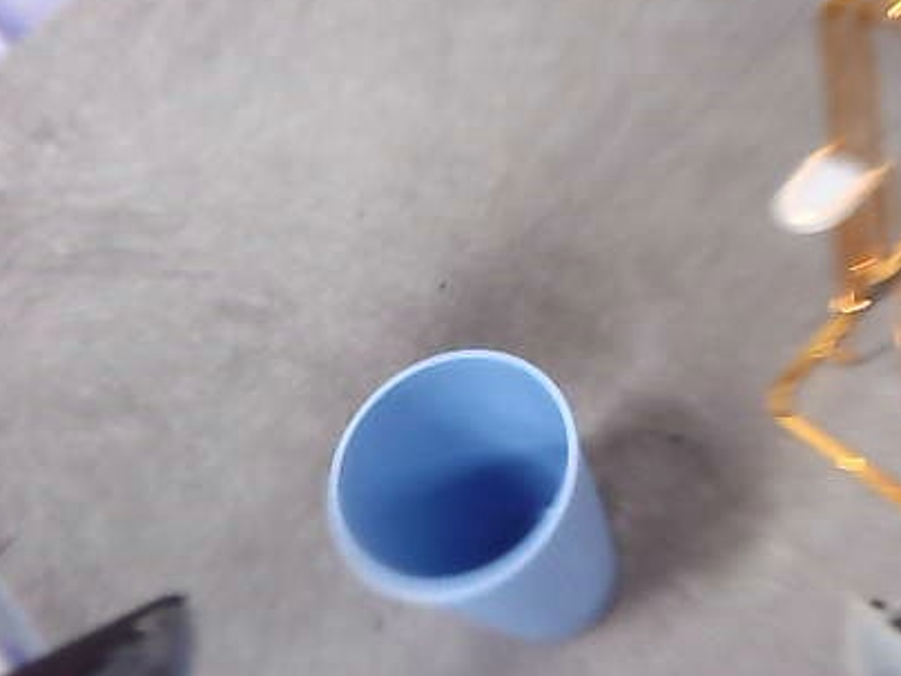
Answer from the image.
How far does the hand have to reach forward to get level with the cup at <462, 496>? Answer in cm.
22.8 cm.
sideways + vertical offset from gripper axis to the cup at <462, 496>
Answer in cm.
The in-plane displacement from the gripper axis to the cup at <462, 496> amounts to 2.9 cm to the left and 8.9 cm down.
